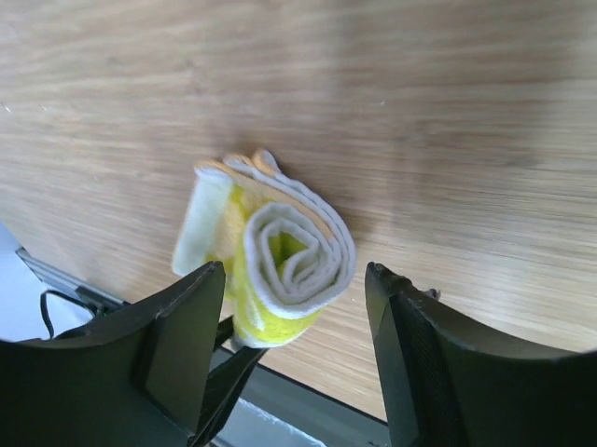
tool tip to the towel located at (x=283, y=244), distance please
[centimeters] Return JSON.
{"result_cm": 2.9}

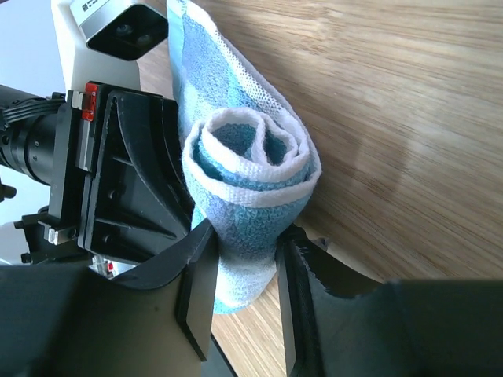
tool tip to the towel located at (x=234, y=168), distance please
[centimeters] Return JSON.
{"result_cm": 5.0}

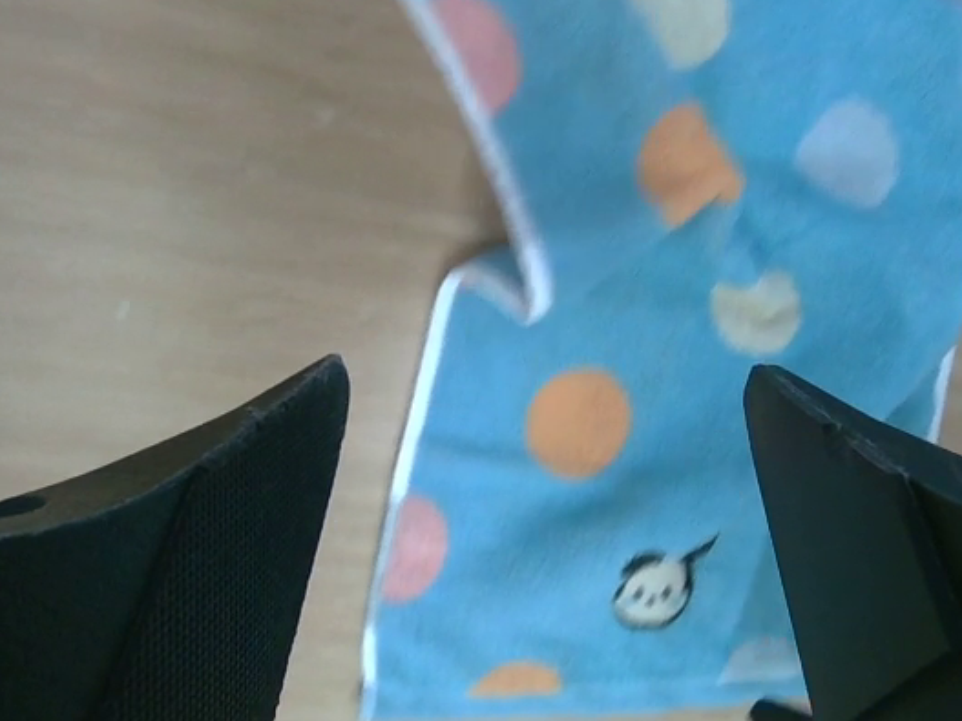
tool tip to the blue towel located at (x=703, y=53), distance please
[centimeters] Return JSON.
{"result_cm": 17.2}

